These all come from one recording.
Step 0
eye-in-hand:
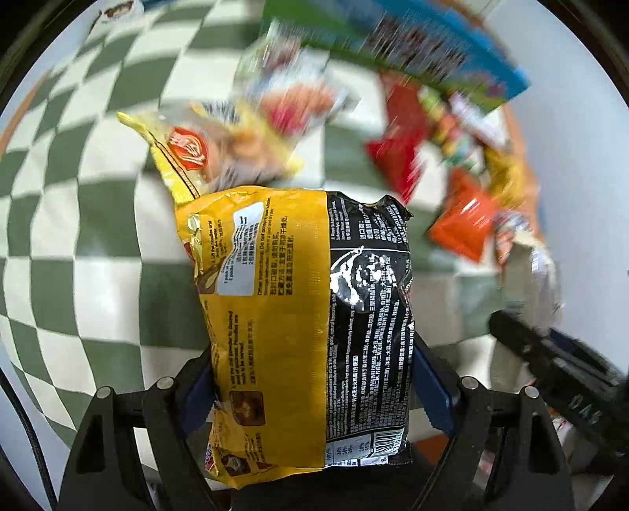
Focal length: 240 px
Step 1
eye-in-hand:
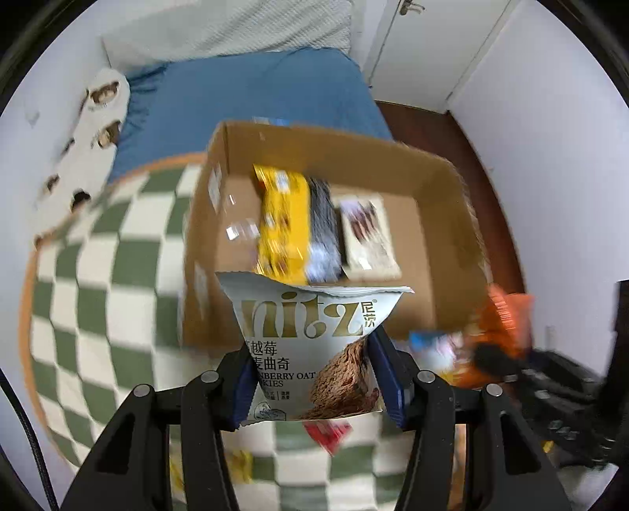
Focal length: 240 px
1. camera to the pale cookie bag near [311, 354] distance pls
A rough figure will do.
about 9 centimeters
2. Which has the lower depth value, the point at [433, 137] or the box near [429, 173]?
the box near [429, 173]
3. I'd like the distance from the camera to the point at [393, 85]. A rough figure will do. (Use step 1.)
about 167 centimeters
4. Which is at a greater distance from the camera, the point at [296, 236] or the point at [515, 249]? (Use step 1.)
the point at [515, 249]
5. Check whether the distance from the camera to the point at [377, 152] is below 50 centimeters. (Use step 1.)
yes
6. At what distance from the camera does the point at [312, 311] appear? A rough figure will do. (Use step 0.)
about 8 centimeters
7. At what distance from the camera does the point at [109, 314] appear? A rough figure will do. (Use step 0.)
about 11 centimeters
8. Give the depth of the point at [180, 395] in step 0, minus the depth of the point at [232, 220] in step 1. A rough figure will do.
-23 centimeters
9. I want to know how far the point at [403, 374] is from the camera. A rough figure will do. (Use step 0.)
about 8 centimeters
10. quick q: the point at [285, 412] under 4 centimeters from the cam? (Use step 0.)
no
